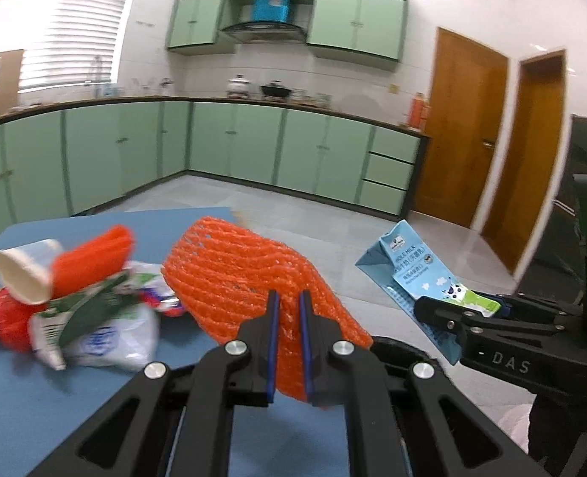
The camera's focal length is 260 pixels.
How far into the scene is point (x=497, y=127), counting from the camera (cm)? A rough figure will do. Use a full sentence. In this image, the depth of point (x=497, y=127) is roughly 196 cm.
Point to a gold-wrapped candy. I can't answer that: there isn't a gold-wrapped candy in the photo.
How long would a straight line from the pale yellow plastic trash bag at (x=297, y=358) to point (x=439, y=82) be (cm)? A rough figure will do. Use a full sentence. The camera can't see the pale yellow plastic trash bag from here.
